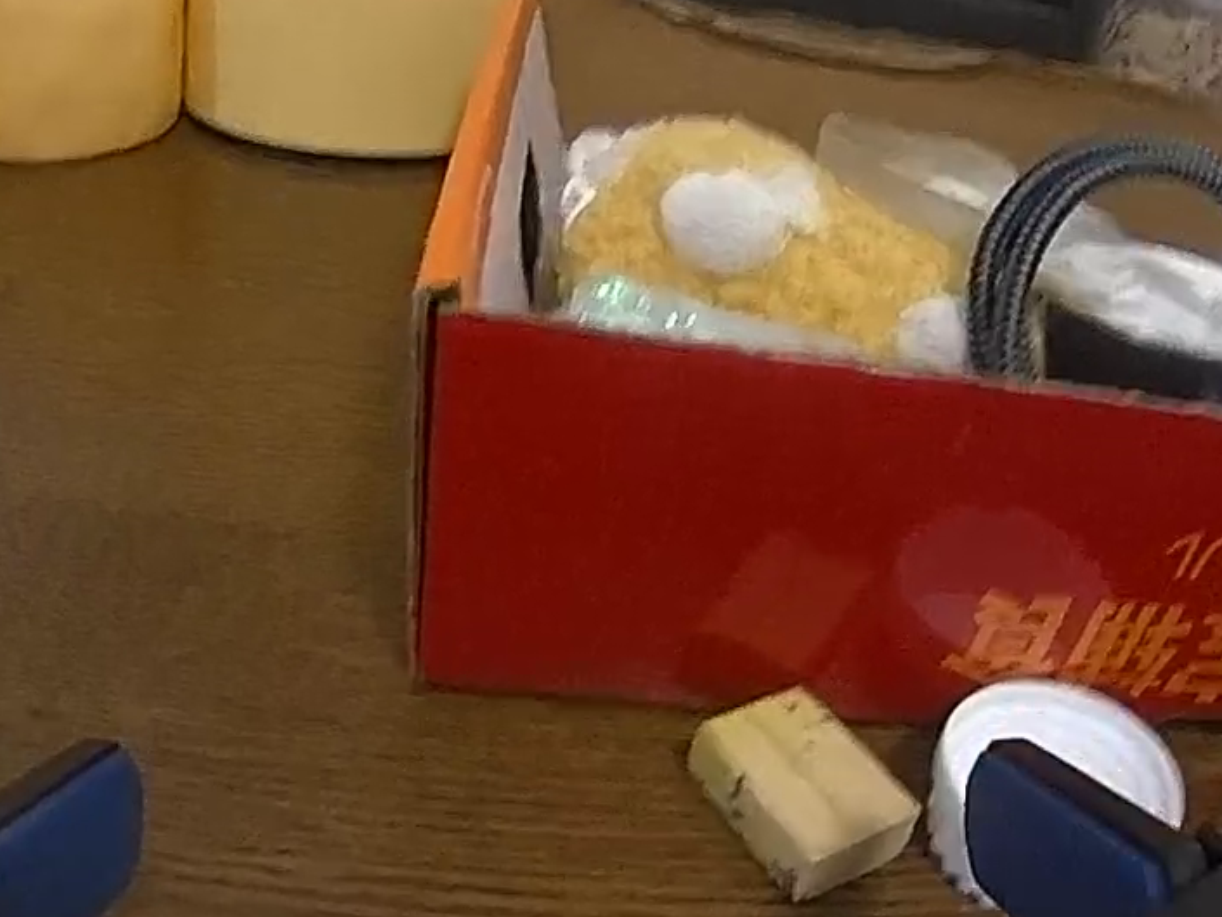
What is the camera-relative position of the yellow plush, in cm, with the axes x right, y down, z forward? 2.7, -4.1, 23.4
